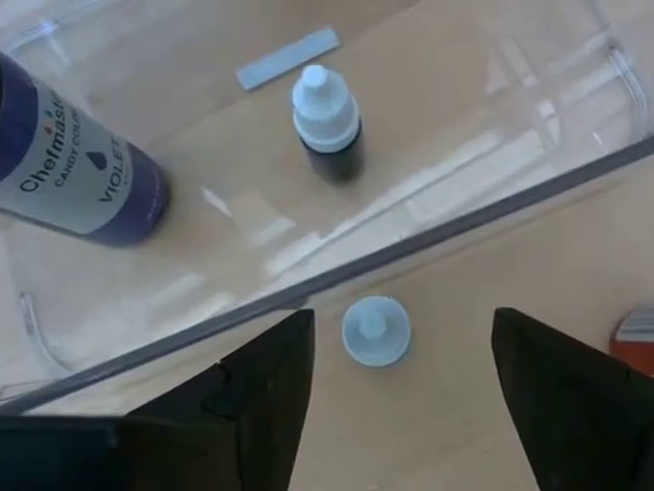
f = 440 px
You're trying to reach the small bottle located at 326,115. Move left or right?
left
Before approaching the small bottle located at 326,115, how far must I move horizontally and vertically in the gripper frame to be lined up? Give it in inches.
0.6 in left, then 1.9 in up
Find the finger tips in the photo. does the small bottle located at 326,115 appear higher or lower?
higher
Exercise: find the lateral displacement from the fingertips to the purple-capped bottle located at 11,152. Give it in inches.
3.3 in left
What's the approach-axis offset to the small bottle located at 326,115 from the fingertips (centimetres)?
2.2 cm
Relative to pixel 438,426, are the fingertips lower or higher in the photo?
higher
